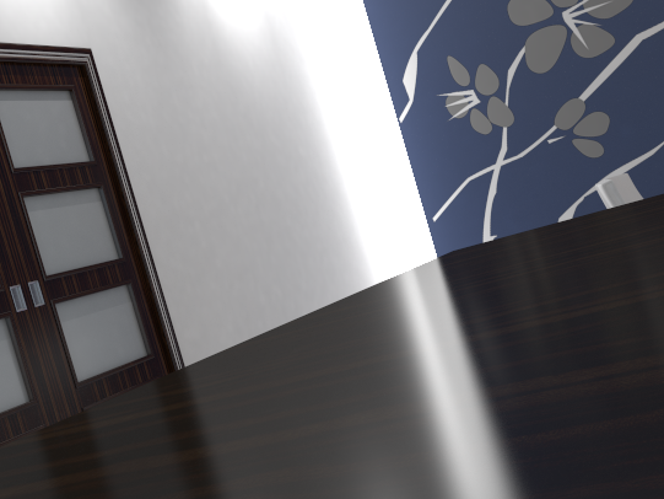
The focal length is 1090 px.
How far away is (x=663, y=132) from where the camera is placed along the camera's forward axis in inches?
272

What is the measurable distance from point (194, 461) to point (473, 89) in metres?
7.12

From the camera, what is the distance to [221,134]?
233 inches

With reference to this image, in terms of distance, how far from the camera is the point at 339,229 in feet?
22.9

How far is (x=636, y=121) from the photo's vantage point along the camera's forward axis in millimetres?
6956

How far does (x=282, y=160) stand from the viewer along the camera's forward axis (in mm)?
6507

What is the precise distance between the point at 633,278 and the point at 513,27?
687 centimetres

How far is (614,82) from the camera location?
22.9 feet

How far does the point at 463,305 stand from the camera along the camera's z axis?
0.67 m

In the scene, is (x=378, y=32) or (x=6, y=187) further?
(x=378, y=32)

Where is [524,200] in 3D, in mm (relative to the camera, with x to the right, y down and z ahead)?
(1282, -322, 7299)

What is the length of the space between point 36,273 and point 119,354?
1.90 ft

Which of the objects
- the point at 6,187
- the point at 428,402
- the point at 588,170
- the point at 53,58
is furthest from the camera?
the point at 588,170

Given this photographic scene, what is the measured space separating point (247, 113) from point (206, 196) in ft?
2.73

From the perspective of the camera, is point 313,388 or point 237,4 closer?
point 313,388

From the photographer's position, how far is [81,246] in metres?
4.63

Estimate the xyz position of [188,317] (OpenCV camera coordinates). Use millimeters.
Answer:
(-684, 324, 5156)

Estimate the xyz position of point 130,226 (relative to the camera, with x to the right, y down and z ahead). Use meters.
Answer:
(-0.92, -0.10, 4.94)

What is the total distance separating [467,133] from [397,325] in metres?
6.83

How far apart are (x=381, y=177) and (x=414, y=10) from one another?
120 cm

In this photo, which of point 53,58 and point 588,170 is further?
point 588,170

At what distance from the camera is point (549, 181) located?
722cm

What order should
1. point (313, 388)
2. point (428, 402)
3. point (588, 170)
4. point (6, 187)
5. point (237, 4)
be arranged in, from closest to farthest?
point (428, 402) → point (313, 388) → point (6, 187) → point (237, 4) → point (588, 170)
